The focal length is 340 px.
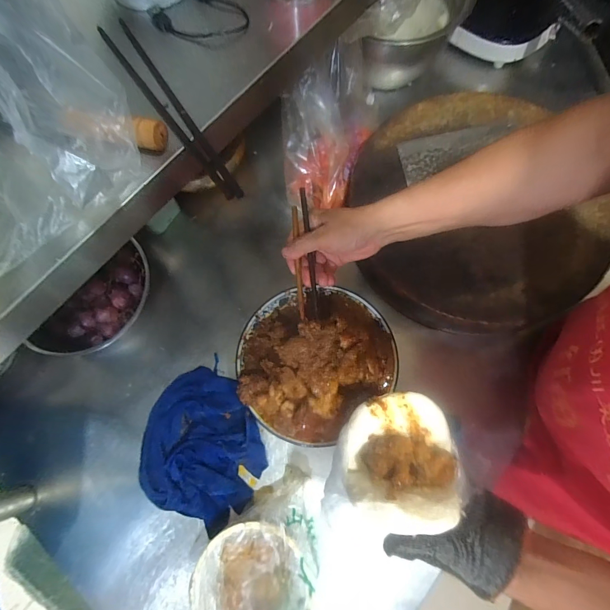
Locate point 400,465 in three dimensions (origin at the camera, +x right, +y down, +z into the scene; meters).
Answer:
(0.095, 0.159, 0.342)

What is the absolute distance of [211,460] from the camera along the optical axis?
0.504m

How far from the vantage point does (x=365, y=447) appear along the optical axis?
0.364 metres

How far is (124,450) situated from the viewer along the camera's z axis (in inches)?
20.91

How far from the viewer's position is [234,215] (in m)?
0.628

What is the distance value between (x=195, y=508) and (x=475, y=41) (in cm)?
96.5

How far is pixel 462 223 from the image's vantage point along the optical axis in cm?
41.0

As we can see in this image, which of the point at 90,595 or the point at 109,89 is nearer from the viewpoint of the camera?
the point at 109,89

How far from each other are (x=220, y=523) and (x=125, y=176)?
0.467 metres

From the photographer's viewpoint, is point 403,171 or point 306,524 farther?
point 403,171

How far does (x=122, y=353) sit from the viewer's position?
0.580 m

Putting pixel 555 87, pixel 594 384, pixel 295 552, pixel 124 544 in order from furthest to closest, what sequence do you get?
pixel 555 87
pixel 124 544
pixel 295 552
pixel 594 384

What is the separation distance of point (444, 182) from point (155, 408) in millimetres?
521

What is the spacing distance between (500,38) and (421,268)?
524 millimetres

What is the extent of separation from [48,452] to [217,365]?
0.291m

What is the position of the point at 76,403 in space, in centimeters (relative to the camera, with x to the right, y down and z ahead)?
(-37.1, 16.0, 56.1)

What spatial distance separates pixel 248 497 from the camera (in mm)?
499

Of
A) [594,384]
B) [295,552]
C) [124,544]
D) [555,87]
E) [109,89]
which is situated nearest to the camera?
[109,89]

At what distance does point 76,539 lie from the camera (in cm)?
49.5

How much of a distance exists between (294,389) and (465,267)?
311mm

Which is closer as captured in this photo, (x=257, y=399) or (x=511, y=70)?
(x=257, y=399)

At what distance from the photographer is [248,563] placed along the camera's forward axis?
438mm

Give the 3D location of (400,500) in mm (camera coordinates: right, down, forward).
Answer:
(84, 172, 303)
